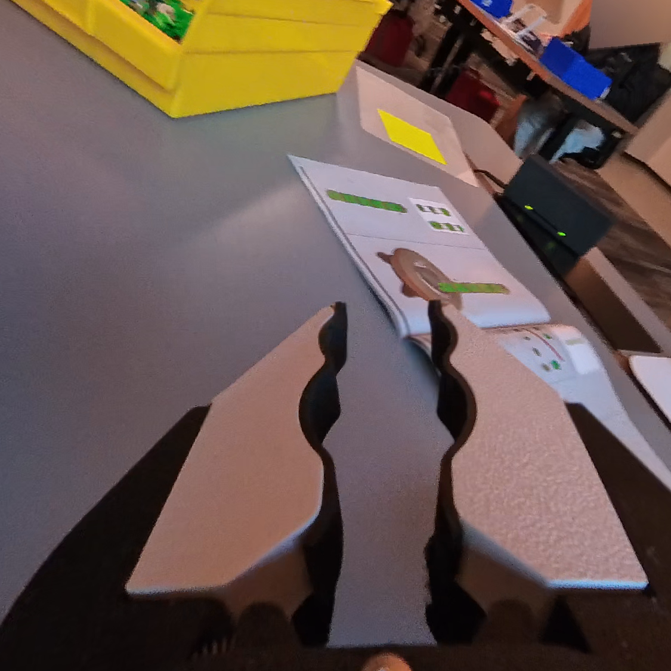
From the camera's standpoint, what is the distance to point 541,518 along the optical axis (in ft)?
0.223

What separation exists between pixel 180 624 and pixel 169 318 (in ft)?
0.618

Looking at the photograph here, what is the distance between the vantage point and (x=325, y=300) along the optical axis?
0.964 feet

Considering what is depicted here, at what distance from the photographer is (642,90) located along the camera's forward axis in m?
2.642

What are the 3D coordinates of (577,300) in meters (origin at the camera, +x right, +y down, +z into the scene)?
(0.255, -0.036, 0.474)

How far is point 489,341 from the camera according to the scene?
0.111 metres

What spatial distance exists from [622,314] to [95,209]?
0.500 meters

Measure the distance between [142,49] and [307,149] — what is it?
141 millimetres

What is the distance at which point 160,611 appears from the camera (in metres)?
0.063

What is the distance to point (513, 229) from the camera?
52.4 cm

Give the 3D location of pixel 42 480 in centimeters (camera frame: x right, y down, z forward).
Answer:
(-9.3, 4.8, 16.8)

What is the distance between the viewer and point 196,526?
0.074 meters

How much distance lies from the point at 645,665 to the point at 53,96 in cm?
38.2

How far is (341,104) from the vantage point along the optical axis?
542 mm

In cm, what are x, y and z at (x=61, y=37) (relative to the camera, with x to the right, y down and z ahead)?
(-18.7, -20.7, 37.1)

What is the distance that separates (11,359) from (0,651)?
0.510 ft

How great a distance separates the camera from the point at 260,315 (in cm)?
26.2
